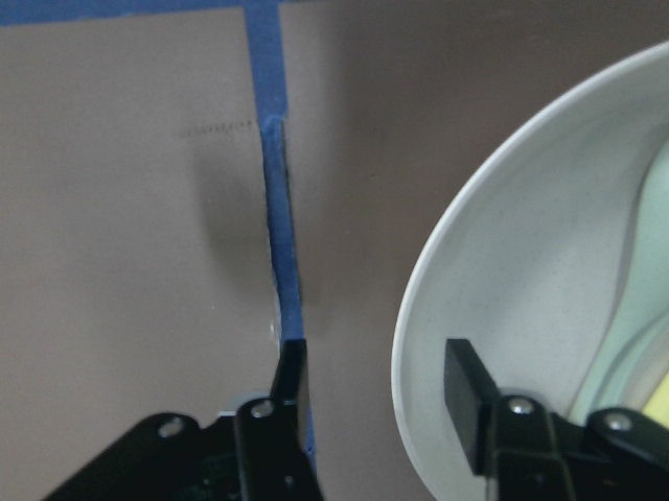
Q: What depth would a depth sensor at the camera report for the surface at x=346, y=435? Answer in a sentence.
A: Relative to the camera, the surface at x=346, y=435 sits at a depth of 0.199 m.
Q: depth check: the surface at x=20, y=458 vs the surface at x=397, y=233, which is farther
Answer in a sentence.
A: Between the surface at x=20, y=458 and the surface at x=397, y=233, the one lying at greater depth is the surface at x=20, y=458.
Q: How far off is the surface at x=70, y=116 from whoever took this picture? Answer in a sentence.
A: The camera depth at the surface at x=70, y=116 is 0.147 m.
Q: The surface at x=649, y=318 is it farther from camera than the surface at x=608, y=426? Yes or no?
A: Yes.
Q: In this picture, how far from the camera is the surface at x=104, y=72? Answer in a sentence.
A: The surface at x=104, y=72 is at a depth of 0.143 m.
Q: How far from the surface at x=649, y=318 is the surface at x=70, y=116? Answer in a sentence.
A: Going straight from the surface at x=70, y=116 to the surface at x=649, y=318 covers 0.211 m.
